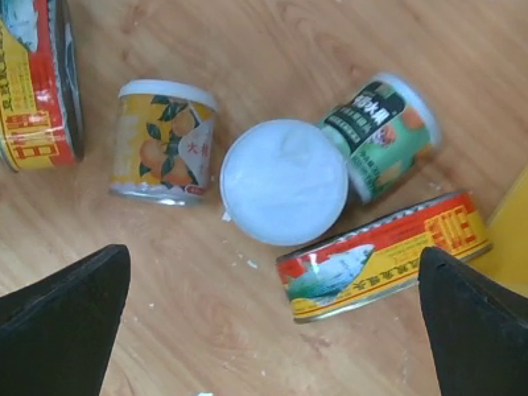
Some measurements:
If the fish-labelled can at (x=32, y=100) were pushed a little toward the left edge of the frame, would it get farther from the centre?
[a] yes [b] no
[a]
If the aim is to nudge the small yellow can at (x=164, y=127) so it ends up nearer the fish-labelled can at (x=32, y=100), should the gripper contact the small yellow can at (x=164, y=127) on its right or left side from the camera's perspective?
[a] right [b] left
[a]
Which gripper side, left or right, should face away from the small yellow can at (x=164, y=127) for a sideways push, as the camera sees it?
[a] right [b] left
[a]
